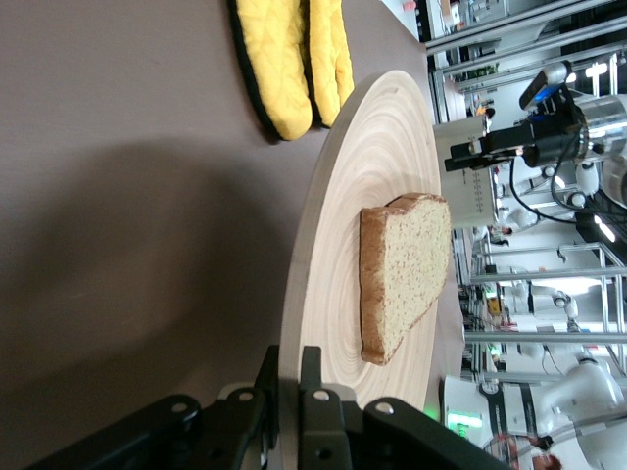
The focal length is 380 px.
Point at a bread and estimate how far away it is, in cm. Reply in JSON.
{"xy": [406, 234], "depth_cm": 27.3}
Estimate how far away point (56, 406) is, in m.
0.155
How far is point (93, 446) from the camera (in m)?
0.093
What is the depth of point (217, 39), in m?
0.279
